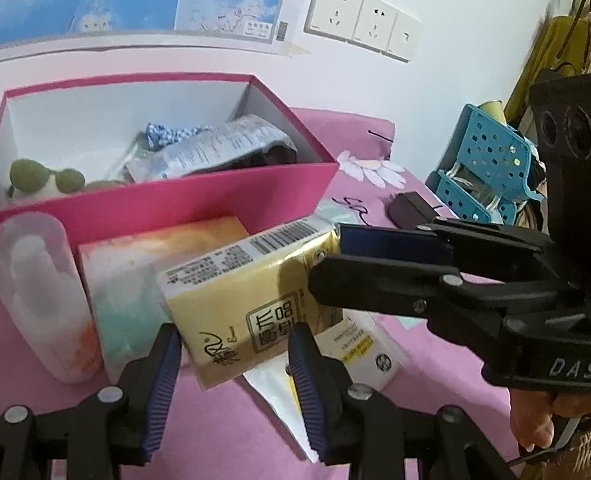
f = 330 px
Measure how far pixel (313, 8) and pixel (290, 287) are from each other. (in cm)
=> approx. 39.8 centimetres
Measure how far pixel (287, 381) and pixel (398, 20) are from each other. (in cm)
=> approx. 54.3 centimetres
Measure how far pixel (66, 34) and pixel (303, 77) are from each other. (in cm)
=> approx. 32.3 centimetres
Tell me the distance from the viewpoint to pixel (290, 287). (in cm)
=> approx. 12.0 centimetres
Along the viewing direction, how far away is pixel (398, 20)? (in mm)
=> approx. 431 millimetres
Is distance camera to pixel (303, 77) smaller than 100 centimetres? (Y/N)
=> Y
